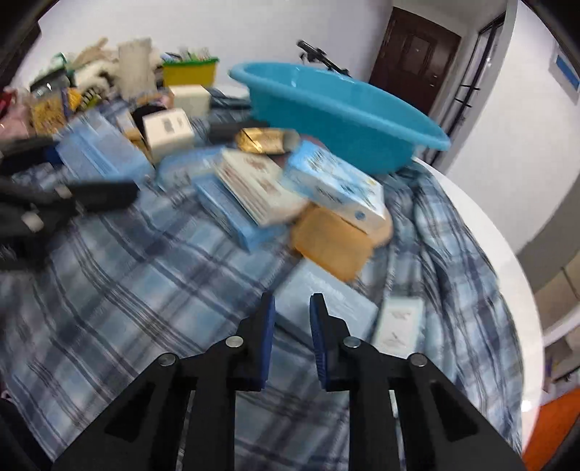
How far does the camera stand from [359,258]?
155 millimetres

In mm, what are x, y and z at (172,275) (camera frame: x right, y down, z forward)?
(-84, 24, 144)

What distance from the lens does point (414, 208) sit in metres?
0.229

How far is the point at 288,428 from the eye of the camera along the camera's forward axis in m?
0.097

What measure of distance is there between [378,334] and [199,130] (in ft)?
0.973

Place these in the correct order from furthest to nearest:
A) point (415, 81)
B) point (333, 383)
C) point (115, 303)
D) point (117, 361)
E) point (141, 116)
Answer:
point (415, 81) > point (141, 116) > point (115, 303) > point (117, 361) > point (333, 383)

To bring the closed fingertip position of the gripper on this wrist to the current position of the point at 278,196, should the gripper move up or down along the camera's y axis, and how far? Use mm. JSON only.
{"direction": "up", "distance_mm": 68}

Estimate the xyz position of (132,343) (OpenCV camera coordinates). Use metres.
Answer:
(-0.101, 0.065, 0.107)

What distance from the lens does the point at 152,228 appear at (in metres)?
0.163

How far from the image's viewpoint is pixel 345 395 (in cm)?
11.3

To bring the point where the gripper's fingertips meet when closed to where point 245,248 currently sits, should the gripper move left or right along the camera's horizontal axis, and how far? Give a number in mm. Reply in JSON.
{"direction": "left", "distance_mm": 34}

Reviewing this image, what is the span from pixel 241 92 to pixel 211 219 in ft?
1.421

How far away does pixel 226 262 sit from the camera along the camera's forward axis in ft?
0.529

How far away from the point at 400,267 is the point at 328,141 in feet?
0.476

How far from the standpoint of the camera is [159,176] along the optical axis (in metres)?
0.183

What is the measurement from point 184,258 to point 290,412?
130 mm

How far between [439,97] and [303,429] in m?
4.031

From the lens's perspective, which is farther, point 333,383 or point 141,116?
point 141,116

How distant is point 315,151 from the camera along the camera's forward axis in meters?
0.179

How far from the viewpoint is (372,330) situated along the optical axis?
0.426 feet

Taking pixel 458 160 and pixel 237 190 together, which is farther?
pixel 458 160

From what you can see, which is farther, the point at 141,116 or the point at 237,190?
the point at 141,116

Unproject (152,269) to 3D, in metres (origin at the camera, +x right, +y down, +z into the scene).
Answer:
(-0.100, 0.020, 0.142)

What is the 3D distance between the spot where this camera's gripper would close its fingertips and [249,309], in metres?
0.031

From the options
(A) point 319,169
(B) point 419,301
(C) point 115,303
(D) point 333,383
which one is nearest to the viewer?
(D) point 333,383

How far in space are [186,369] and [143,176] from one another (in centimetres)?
10.1

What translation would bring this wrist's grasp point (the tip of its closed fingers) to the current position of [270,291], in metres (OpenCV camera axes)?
(-0.013, -0.002, 0.023)
